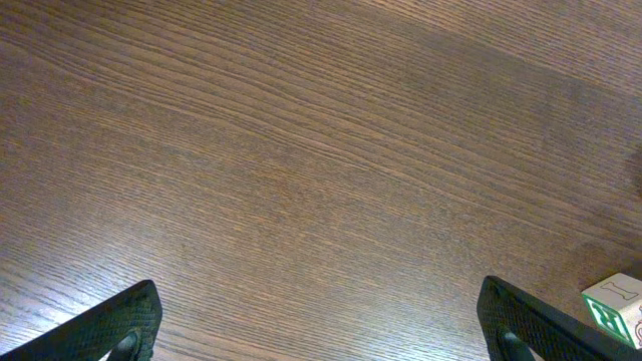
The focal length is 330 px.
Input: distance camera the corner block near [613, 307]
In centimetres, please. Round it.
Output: ~21 cm
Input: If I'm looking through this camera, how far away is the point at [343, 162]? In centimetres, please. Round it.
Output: ~22 cm
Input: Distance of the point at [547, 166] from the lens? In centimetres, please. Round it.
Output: ~22 cm
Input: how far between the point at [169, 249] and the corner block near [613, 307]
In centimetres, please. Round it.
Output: ~29 cm
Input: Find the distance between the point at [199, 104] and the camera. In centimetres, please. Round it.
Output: ~22 cm
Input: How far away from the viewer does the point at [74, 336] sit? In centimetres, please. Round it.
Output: ~6 cm
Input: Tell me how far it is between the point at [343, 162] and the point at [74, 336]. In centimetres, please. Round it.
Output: ~17 cm
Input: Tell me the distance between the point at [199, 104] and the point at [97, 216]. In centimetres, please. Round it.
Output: ~10 cm
